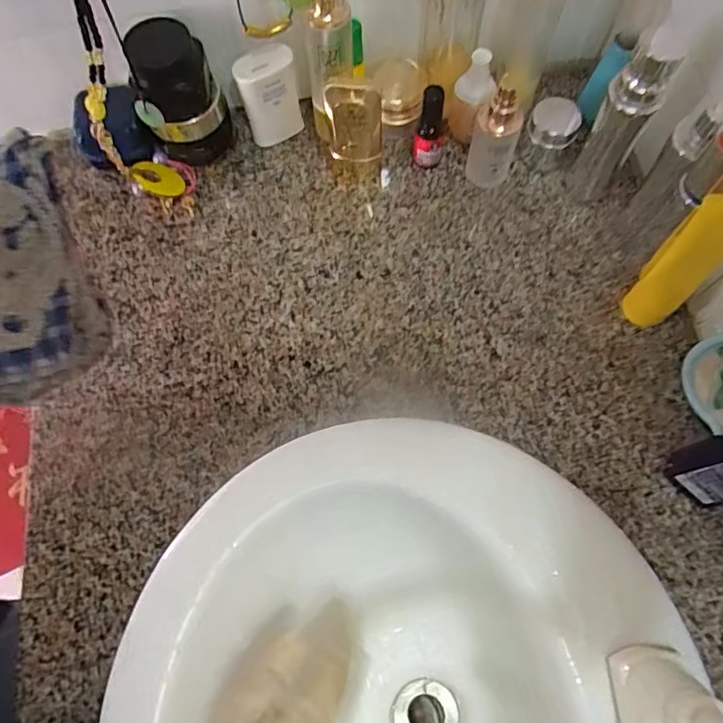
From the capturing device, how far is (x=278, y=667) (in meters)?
0.407

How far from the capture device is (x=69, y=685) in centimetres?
42.8

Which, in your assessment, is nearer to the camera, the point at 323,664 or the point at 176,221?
the point at 323,664

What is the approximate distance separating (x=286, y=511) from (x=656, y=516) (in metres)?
0.300

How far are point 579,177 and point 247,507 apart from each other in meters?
0.437

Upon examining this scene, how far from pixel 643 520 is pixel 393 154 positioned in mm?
417

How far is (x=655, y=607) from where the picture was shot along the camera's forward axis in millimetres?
427

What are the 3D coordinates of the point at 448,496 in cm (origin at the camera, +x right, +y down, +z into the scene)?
(7.1, 11.0, 46.0)

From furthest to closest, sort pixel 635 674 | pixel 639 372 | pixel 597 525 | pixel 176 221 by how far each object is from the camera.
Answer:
1. pixel 176 221
2. pixel 639 372
3. pixel 597 525
4. pixel 635 674

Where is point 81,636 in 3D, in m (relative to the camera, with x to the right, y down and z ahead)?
(-0.217, 0.214, 0.439)

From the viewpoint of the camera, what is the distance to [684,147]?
0.450 meters

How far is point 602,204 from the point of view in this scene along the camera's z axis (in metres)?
0.563

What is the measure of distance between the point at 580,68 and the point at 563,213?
191mm

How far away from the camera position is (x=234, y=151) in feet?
1.935

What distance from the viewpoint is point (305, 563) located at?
0.500m

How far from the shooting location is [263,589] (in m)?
0.491

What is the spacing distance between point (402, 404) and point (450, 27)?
1.186ft

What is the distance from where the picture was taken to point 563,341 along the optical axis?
513 millimetres

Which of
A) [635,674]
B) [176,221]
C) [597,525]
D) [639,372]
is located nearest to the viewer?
[635,674]

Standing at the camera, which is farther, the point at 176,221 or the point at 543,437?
the point at 176,221

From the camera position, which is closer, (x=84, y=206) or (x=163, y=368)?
(x=163, y=368)

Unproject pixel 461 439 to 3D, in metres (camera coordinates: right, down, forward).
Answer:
(0.084, 0.065, 0.474)

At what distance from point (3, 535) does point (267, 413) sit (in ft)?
3.424
